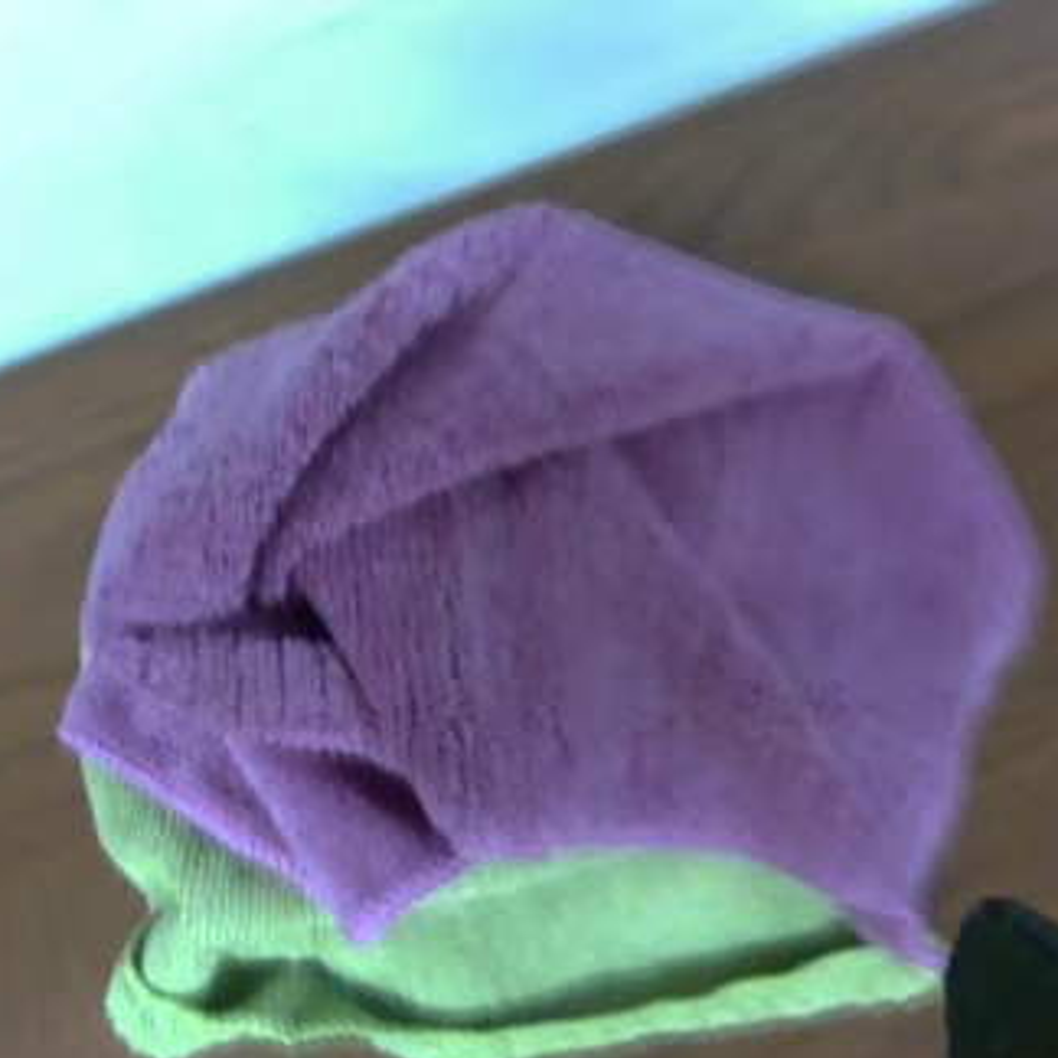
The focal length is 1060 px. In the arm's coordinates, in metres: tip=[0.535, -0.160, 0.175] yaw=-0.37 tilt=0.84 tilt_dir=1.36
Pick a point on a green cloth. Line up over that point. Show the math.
Green cloth: pixel (602, 948)
Going straight down, the gripper lands at: (540, 1006)
Gap right in the picture ~ 0.014 m
Gap up in the picture ~ 0.012 m
Picture right, in the arm's axes = (cos(yaw), sin(yaw)) = (cos(-0.37), sin(-0.37)) = (0.932, -0.362)
Picture up, in the arm's axes = (-sin(yaw), cos(yaw)) = (0.362, 0.932)
Move = gap right * picture right + gap up * picture up = 0.014 * (0.932, -0.362) + 0.012 * (0.362, 0.932) = (0.017, 0.006) m
Target = tip + move = (0.535, -0.160) + (0.017, 0.006) = (0.552, -0.154) m
Distance to move = sqrt(0.017**2 + 0.006**2) = 0.018 m
Lined up already (within 0.02 m)? 0.018 < 0.02, so yes
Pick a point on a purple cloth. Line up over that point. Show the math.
Purple cloth: pixel (563, 576)
Going straight down, the gripper lands at: (540, 1006)
Gap right in the picture ~ 0.011 m
Gap up in the picture ~ 0.075 m
Picture right, in the arm's axes = (cos(yaw), sin(yaw)) = (cos(-0.37), sin(-0.37)) = (0.932, -0.362)
Picture up, in the arm's axes = (-sin(yaw), cos(yaw)) = (0.362, 0.932)
Move = gap right * picture right + gap up * picture up = 0.011 * (0.932, -0.362) + 0.075 * (0.362, 0.932) = (0.037, 0.066) m
Target = tip + move = (0.535, -0.160) + (0.037, 0.066) = (0.572, -0.094) m
Distance to move = sqrt(0.037**2 + 0.066**2) = 0.076 m
Lined up already (within 0.02 m)? 0.076 >= 0.02, so no
